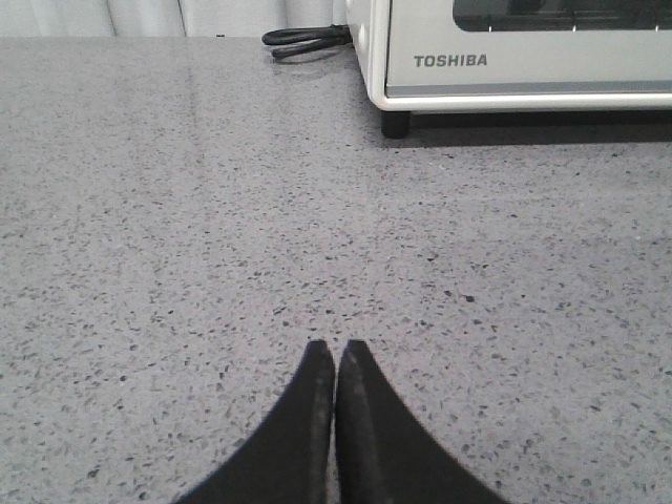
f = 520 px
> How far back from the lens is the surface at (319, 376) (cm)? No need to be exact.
9 cm
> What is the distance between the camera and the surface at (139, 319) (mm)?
199 mm
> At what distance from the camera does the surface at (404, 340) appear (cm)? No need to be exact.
19 cm
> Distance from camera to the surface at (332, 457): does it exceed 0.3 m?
no
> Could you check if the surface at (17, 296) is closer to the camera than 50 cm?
yes
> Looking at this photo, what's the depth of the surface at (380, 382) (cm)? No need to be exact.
9 cm
